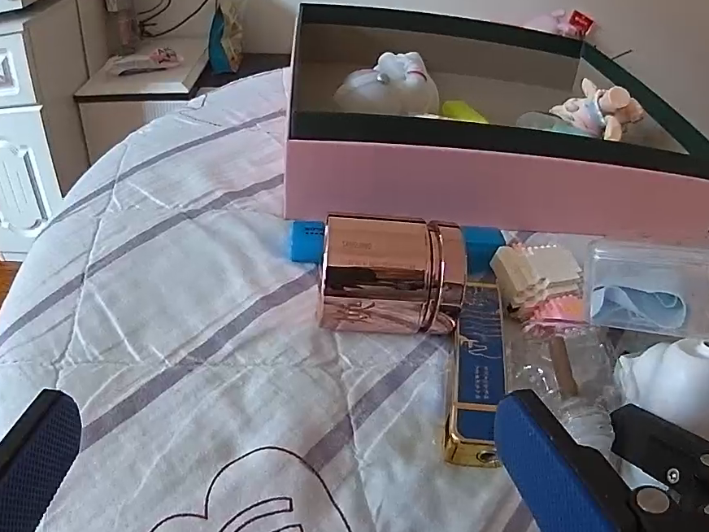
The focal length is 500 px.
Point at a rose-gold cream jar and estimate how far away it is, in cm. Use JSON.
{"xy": [392, 276], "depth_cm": 17.2}
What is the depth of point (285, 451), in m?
0.152
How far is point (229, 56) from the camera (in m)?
1.229
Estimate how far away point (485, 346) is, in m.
0.171
